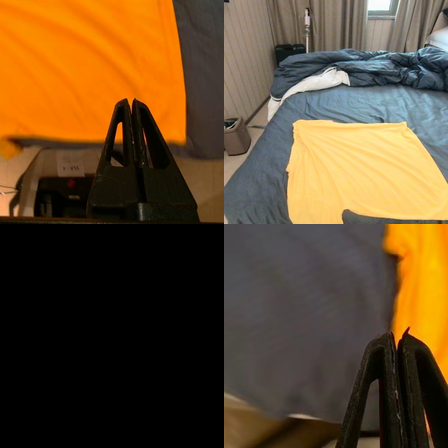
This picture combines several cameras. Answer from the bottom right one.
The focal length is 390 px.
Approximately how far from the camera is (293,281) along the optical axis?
339 mm

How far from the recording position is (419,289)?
381 millimetres

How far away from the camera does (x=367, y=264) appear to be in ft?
1.172

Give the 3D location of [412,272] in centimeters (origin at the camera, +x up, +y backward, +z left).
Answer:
(6.0, -37.5, -7.4)

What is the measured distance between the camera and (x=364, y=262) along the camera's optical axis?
0.355 meters

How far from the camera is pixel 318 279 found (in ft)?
1.124

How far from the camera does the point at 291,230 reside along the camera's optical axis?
13.41 inches

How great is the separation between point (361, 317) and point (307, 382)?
0.082 m

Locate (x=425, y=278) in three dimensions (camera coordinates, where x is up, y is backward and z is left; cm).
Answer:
(5.7, -38.5, -8.9)

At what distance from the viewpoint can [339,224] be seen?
1.153 feet

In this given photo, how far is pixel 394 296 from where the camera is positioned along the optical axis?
0.374m

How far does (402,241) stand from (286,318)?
0.131m

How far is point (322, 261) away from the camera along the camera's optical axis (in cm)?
34.3

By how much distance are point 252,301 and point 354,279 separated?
3.56 inches

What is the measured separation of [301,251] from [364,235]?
61 mm

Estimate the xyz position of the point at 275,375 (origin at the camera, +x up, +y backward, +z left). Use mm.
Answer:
(-38, -371, 57)

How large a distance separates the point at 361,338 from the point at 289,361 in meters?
0.070

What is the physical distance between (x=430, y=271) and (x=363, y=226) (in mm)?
84
